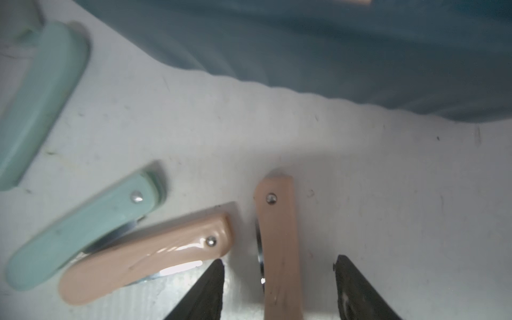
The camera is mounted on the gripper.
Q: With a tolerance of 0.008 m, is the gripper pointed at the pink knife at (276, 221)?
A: no
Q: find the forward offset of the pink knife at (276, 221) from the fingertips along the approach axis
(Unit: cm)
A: 1.2 cm
